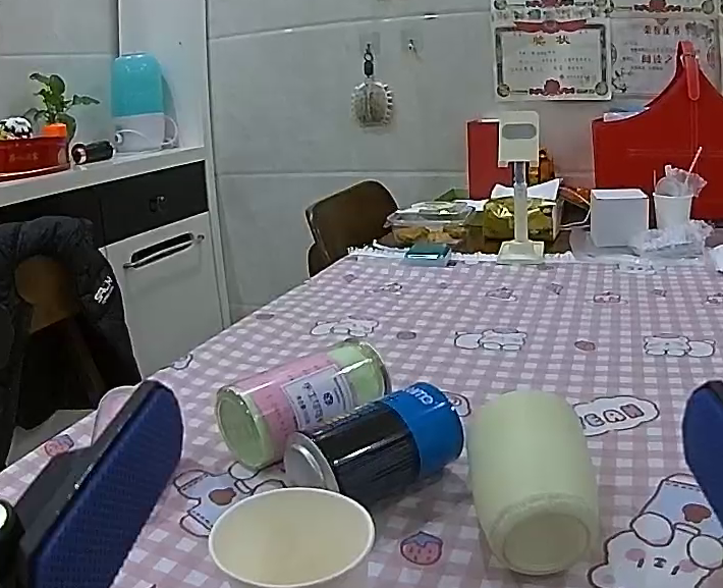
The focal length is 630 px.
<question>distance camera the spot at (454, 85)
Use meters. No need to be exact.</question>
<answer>Its depth is about 1.4 m.</answer>
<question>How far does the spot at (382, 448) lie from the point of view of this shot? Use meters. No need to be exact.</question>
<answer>About 0.4 m from the camera.</answer>
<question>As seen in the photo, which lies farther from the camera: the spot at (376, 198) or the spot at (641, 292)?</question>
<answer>The spot at (376, 198), it's more distant.</answer>
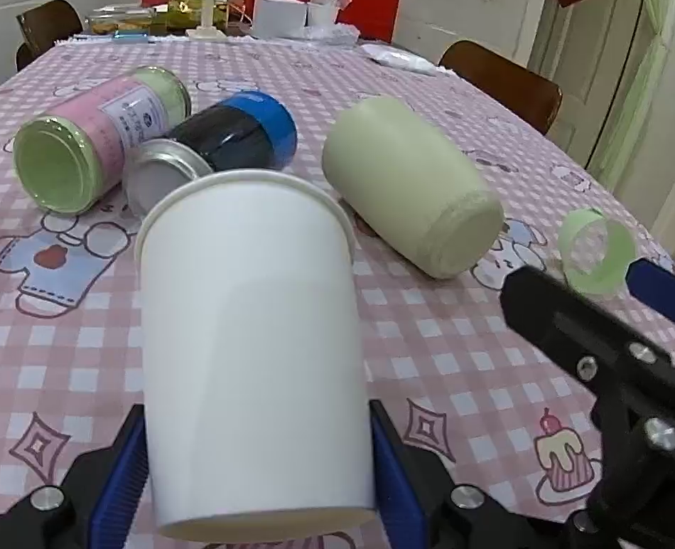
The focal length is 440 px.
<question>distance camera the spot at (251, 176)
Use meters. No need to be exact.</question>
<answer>Its depth is about 0.1 m.</answer>
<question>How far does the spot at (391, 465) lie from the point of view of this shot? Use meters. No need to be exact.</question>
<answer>About 0.1 m from the camera.</answer>
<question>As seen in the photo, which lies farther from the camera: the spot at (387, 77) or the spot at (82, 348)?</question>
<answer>The spot at (387, 77), it's more distant.</answer>
